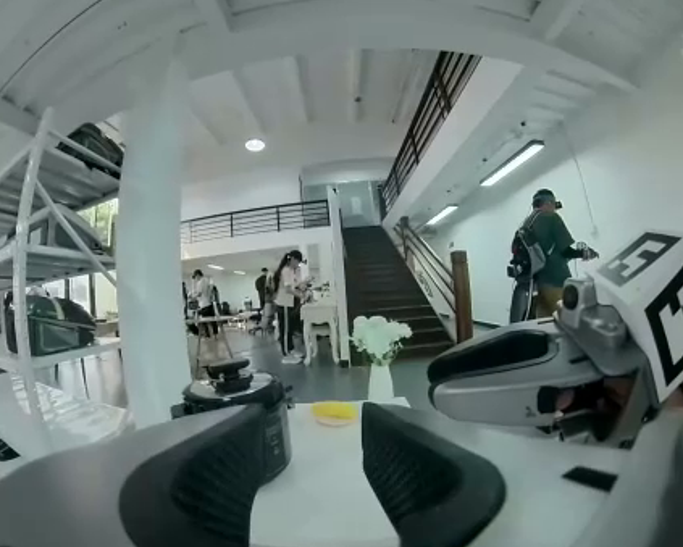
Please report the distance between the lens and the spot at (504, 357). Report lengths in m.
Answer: 0.17 meters
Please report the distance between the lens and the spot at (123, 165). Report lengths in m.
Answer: 0.90 meters
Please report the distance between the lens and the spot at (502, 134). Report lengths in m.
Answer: 2.50 meters
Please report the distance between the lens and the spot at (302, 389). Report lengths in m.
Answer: 2.25 meters
